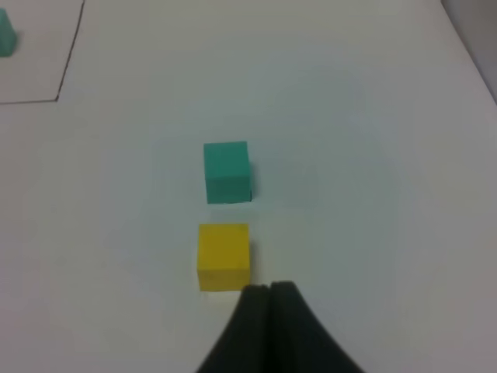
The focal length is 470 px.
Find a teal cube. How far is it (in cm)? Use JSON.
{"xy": [228, 184], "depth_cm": 42.0}
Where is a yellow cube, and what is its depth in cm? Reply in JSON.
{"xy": [223, 260], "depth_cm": 36.0}
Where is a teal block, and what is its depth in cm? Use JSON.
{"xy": [8, 34], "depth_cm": 56.3}
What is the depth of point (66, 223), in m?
0.42
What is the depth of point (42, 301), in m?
0.38
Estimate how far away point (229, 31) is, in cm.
61.2
